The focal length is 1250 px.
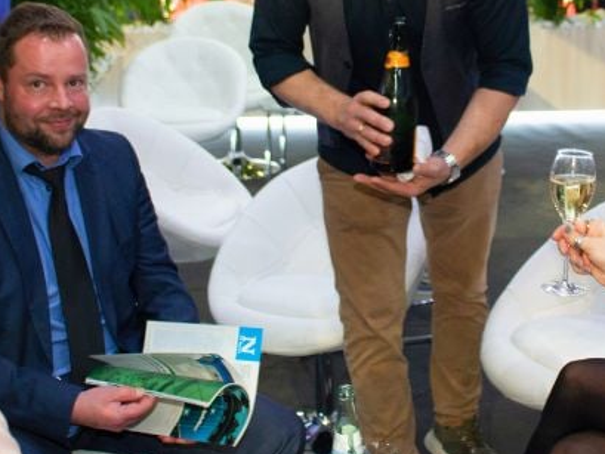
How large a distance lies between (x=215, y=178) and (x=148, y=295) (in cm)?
181

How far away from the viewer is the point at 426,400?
425 cm

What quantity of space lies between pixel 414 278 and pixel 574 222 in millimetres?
1410

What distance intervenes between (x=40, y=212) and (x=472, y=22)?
3.80 ft

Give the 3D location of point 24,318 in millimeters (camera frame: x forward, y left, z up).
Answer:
(2797, 601, -196)

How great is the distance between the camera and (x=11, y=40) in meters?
2.80

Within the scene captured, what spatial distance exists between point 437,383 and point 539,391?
0.39m

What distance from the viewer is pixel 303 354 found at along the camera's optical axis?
3586 mm

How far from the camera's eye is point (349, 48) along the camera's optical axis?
3.10 metres

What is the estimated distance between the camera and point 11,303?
2771 millimetres

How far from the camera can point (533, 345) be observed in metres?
3.41

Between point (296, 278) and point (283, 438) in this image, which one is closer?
point (283, 438)

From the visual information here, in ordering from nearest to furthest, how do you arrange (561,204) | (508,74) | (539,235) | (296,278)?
(561,204), (508,74), (296,278), (539,235)

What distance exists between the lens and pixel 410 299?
4.28 m

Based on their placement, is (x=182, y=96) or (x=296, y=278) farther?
(x=182, y=96)

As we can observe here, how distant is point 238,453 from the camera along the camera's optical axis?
284 cm

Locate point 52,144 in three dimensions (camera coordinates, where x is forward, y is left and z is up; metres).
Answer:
(2.80, 0.55, 0.18)

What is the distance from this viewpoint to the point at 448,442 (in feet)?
11.7

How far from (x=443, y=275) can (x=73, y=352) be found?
3.50 ft

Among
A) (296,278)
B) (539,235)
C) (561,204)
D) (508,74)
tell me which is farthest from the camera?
(539,235)

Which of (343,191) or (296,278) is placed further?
(296,278)

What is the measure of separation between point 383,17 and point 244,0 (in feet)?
21.9

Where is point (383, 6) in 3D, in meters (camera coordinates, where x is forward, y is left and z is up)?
(3.05, -0.20, 0.54)
